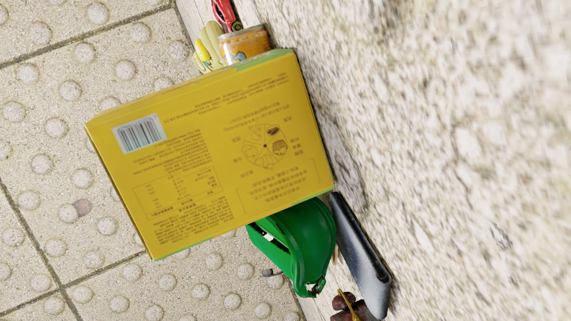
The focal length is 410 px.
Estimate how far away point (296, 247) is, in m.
0.480
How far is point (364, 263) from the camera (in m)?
0.442
